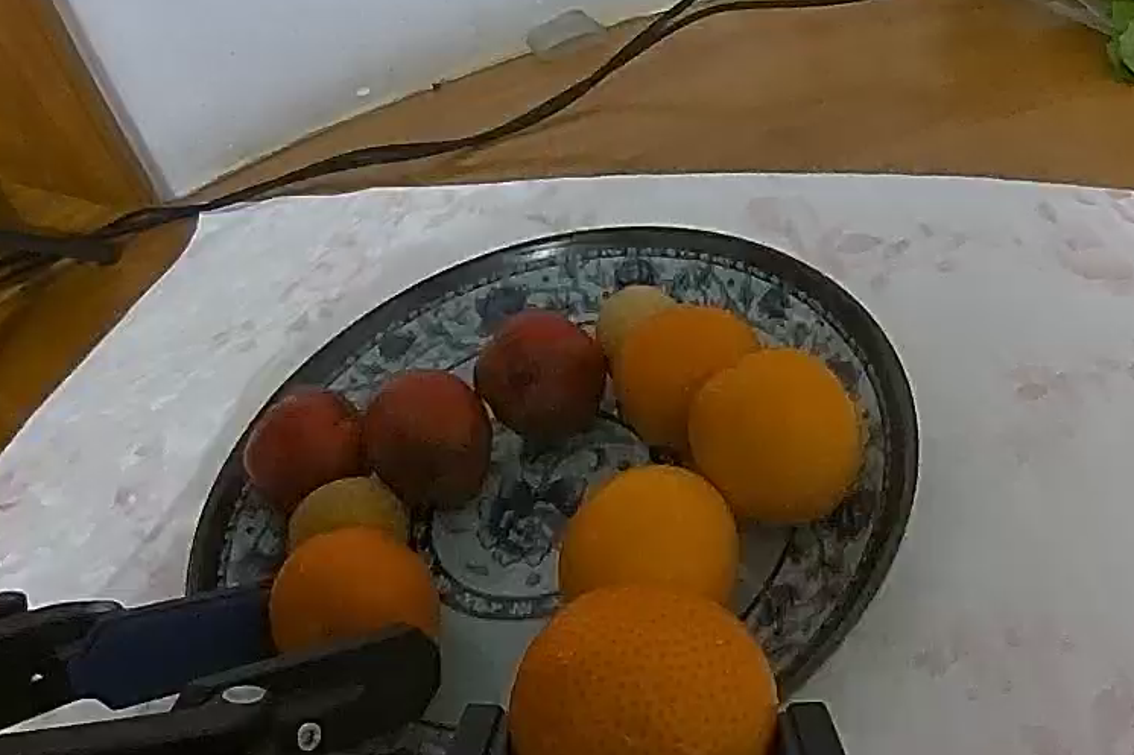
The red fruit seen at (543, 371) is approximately 3.1 cm in width.
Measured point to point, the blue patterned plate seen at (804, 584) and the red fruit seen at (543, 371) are 7.8 cm apart.
